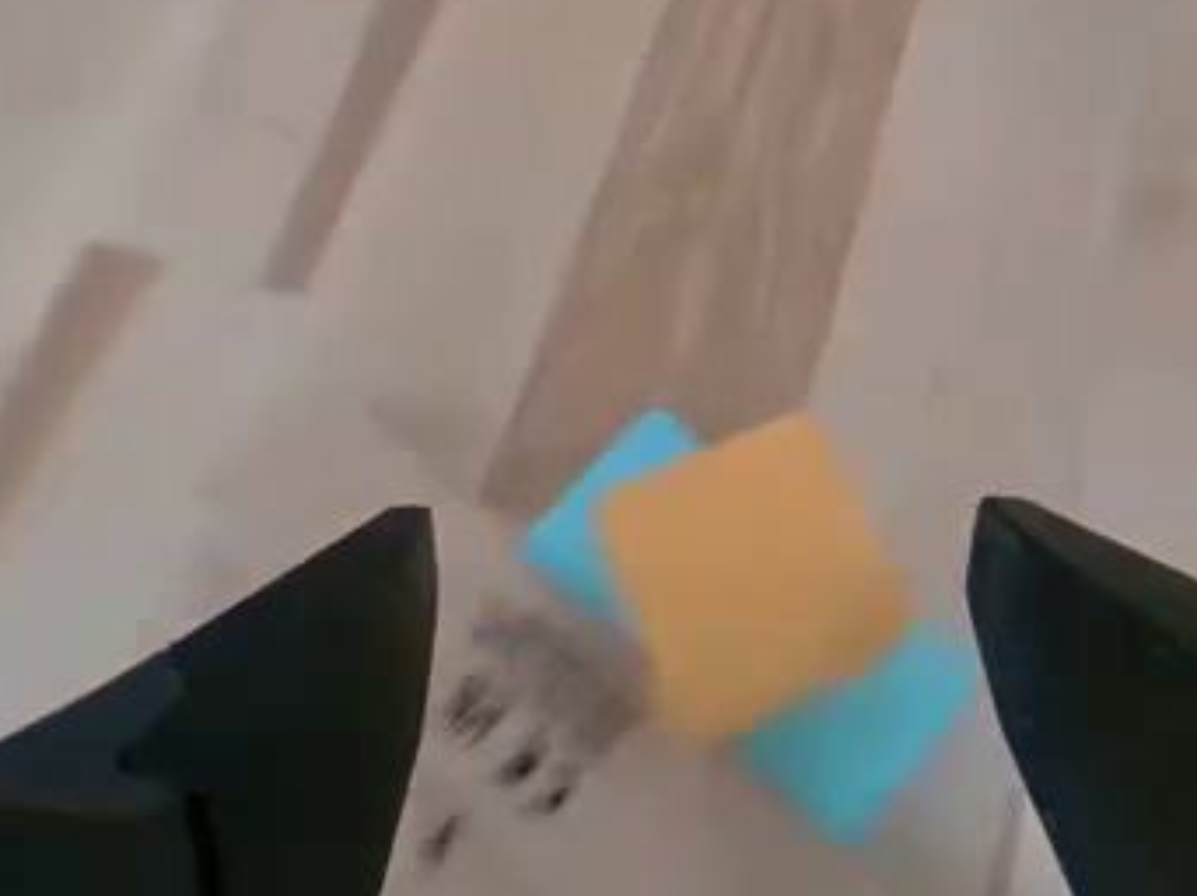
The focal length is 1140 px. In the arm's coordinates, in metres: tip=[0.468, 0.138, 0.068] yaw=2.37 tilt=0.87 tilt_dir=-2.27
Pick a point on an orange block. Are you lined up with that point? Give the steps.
Orange block: pixel (761, 579)
Going straight down, the gripper lands at: (703, 625)
Error right in the picture ≈ 0.007 m
Error up in the picture ≈ 0.006 m
Picture right, in the arm's axes = (cos(yaw), sin(yaw)) = (cos(2.37), sin(2.37)) = (-0.717, 0.697)
Picture up, in the arm's axes = (-sin(yaw), cos(yaw)) = (-0.697, -0.717)
Move = error right × picture right + error up × picture up = 0.007 × (-0.717, 0.697) + 0.006 × (-0.697, -0.717) = (-0.009, 0.001) m
New position = tip + move = (0.468, 0.138) + (-0.009, 0.001) = (0.459, 0.139) m
Length of the move = √((-0.009)² + 0.001²) = 0.009 m
Lined up (within 0.02 m)? 0.009 < 0.02, so yes
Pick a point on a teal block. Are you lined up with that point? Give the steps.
Teal block: pixel (565, 551)
Going straight down, the gripper lands at: (703, 625)
Error right in the picture ≈ -0.020 m
Error up in the picture ≈ 0.020 m
Picture right, in the arm's axes = (cos(yaw), sin(yaw)) = (cos(2.37), sin(2.37)) = (-0.717, 0.697)
Picture up, in the arm's axes = (-sin(yaw), cos(yaw)) = (-0.697, -0.717)
Move = error right × picture right + error up × picture up = -0.020 × (-0.717, 0.697) + 0.020 × (-0.697, -0.717) = (0.000, -0.028) m
New position = tip + move = (0.468, 0.138) + (0.000, -0.028) = (0.468, 0.110) m
Length of the move = √(0.000² + (-0.028)²) = 0.028 m
Lined up (within 0.02 m)? 0.028 ≥ 0.02, so no
